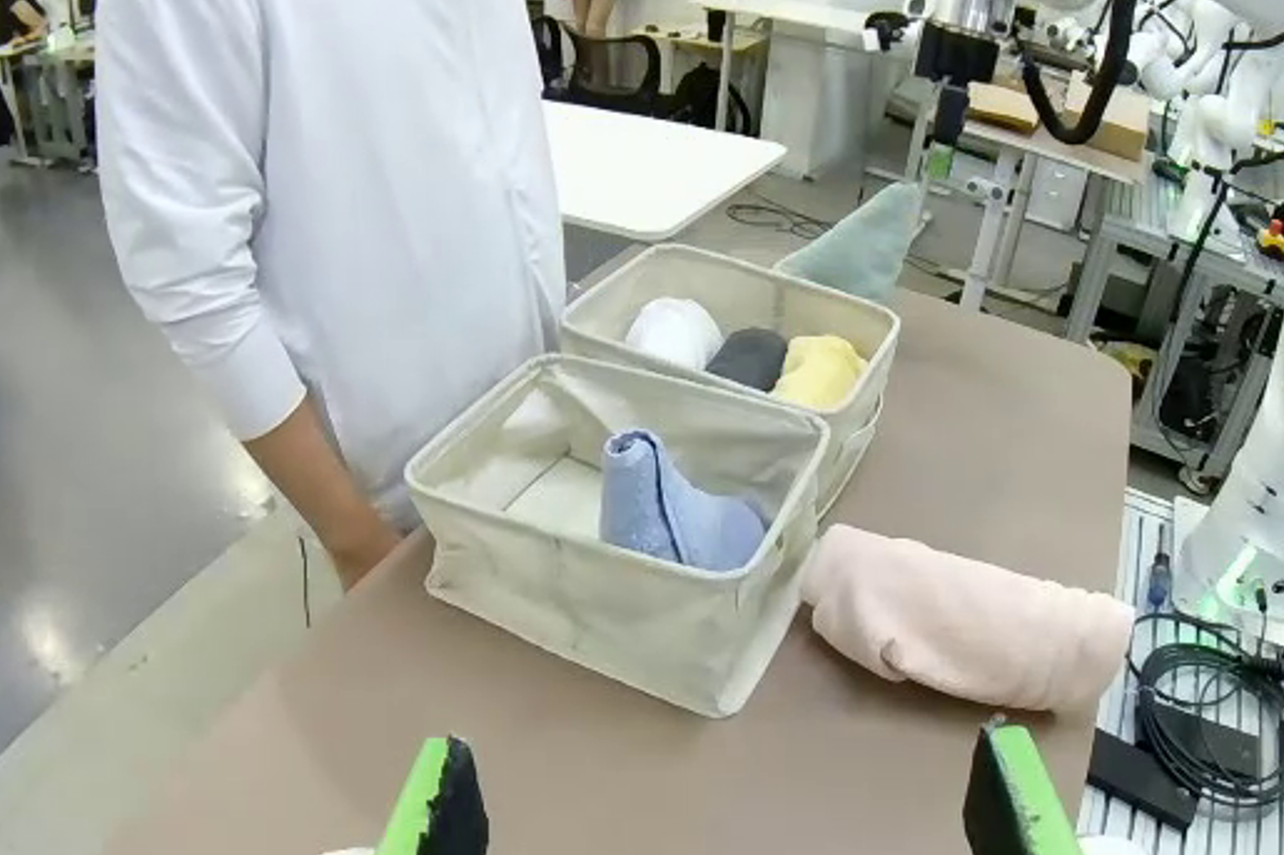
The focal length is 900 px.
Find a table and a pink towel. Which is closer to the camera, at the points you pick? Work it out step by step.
Table: at (534, 848), depth ≈ 55.7 cm
Pink towel: at (968, 619), depth ≈ 63.9 cm
Depths: 55.7 < 63.9
Closer to the camera: table
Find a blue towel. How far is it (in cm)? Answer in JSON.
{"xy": [681, 502], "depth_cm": 62.8}
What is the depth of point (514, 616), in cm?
68.3
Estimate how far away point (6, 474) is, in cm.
204.7
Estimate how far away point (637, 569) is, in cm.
58.7
